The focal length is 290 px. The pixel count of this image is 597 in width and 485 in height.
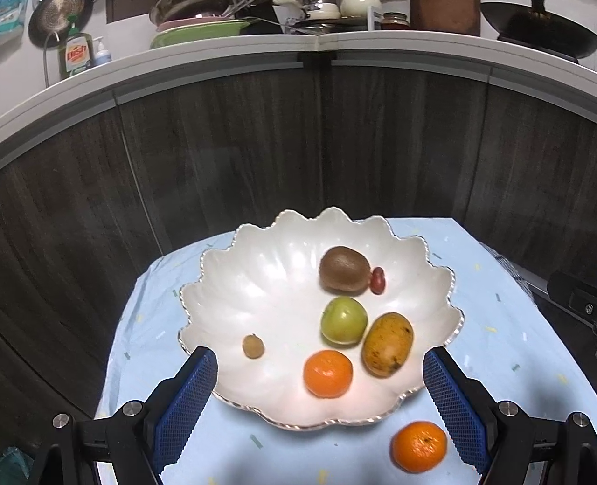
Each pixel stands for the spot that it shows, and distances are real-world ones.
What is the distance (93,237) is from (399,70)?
61.8cm

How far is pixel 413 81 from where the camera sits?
435mm

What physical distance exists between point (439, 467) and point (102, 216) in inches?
22.31

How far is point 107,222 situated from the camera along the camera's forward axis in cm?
41.5

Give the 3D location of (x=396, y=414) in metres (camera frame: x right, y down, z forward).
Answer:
(0.089, 0.157, 0.217)

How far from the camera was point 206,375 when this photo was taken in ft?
0.319

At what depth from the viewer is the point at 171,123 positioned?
43.2 centimetres

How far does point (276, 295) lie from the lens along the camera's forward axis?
350 mm

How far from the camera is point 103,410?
0.722 feet

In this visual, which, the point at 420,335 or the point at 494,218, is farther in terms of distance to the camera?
the point at 494,218

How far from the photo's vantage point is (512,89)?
0.305 meters

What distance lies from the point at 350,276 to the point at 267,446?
201 millimetres

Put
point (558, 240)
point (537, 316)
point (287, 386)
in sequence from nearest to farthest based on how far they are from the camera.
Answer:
point (287, 386) → point (537, 316) → point (558, 240)

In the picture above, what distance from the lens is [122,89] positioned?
34.4 centimetres

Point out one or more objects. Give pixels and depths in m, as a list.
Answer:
- scalloped white bowl [249,281]: 0.350 m
- kiwi [343,268]: 0.319 m

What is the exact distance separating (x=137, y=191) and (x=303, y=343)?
0.377 m

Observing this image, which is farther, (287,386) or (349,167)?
(349,167)

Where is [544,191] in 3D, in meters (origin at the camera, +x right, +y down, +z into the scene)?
(0.394, -0.096, 0.333)
